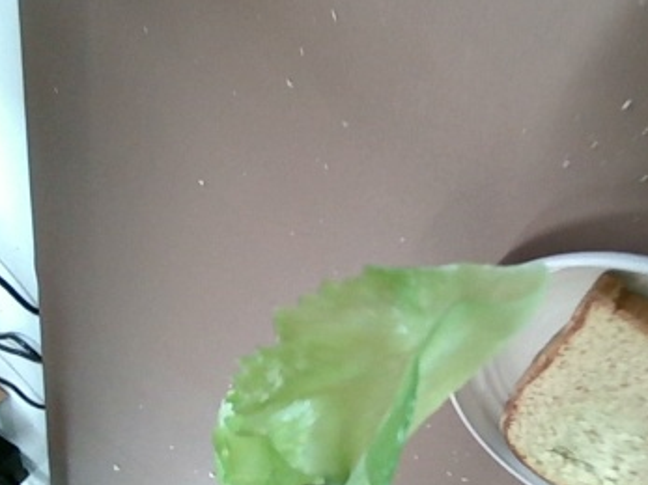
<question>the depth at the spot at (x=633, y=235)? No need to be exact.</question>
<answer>12in</answer>
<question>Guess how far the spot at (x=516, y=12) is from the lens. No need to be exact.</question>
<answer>11in</answer>
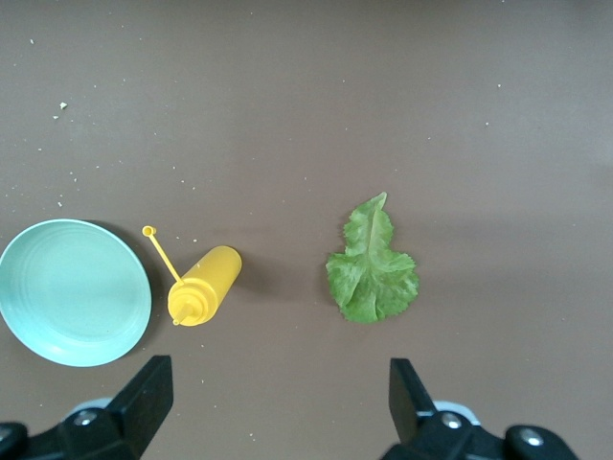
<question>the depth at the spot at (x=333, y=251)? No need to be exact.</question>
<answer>19in</answer>
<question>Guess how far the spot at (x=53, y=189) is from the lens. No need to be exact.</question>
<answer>19in</answer>
